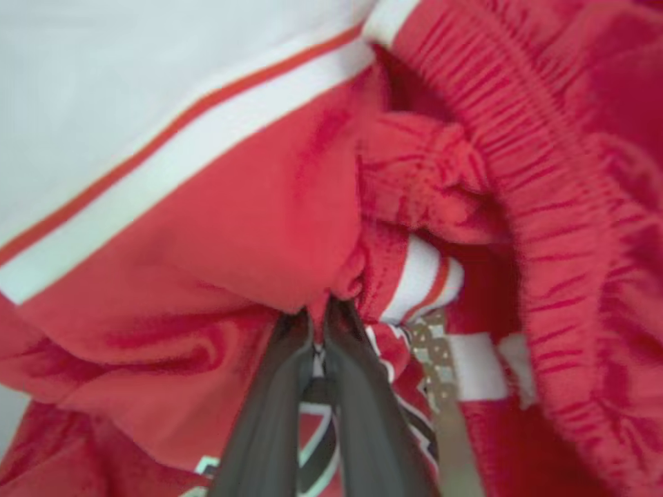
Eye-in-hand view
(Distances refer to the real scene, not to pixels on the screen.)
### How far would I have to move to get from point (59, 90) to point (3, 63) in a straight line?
1.9 centimeters

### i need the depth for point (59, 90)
11.7 centimeters

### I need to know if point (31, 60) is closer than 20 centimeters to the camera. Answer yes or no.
yes

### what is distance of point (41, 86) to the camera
11.5 centimeters

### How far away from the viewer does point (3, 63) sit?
10.9 centimeters

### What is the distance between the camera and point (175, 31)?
12.5 centimeters

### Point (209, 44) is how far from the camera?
12.9 centimeters

